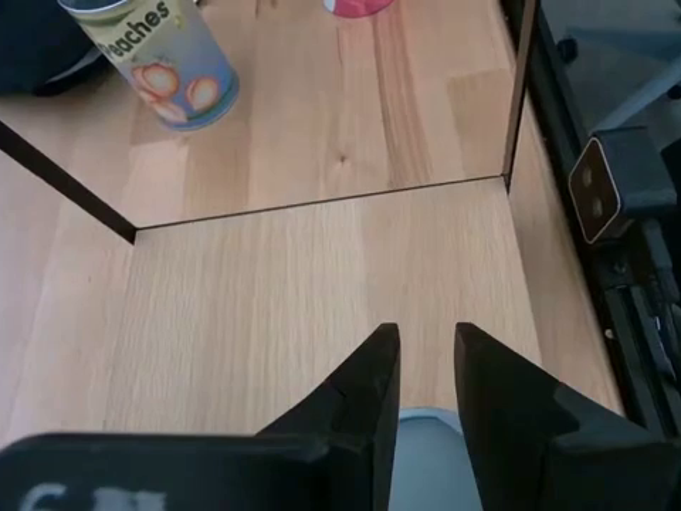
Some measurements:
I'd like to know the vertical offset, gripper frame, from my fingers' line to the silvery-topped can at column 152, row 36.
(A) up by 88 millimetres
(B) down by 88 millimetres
A
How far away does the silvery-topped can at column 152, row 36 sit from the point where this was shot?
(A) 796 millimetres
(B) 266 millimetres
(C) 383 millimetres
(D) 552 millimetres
B
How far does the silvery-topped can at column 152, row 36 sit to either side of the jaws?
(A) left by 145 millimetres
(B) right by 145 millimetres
A
